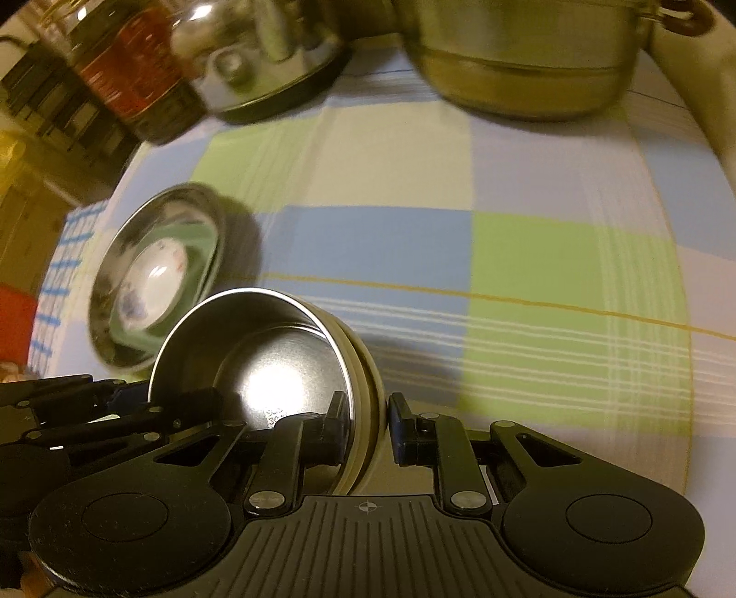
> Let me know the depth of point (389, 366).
about 8.9 inches
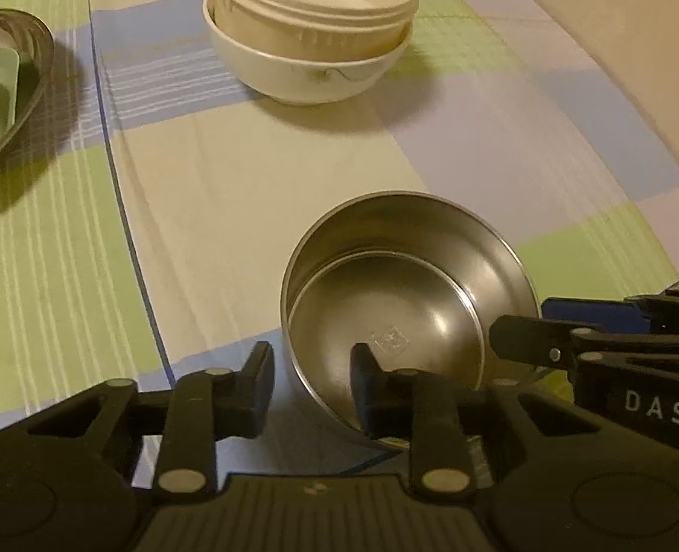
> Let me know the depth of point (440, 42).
about 13.1 inches
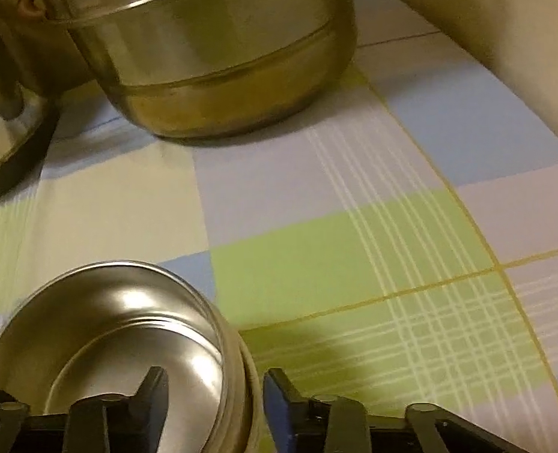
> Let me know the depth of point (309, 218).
about 12.2 inches
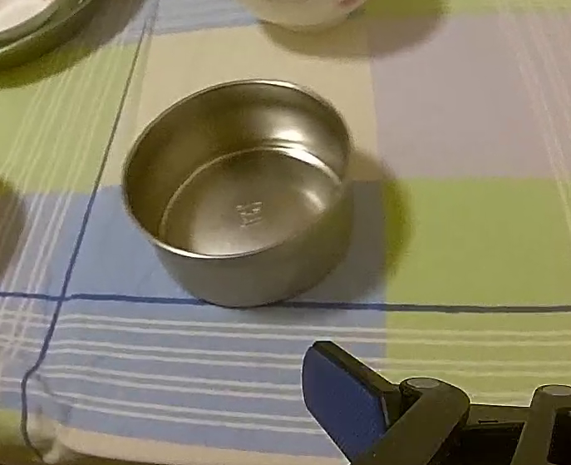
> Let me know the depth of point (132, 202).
about 11.5 inches
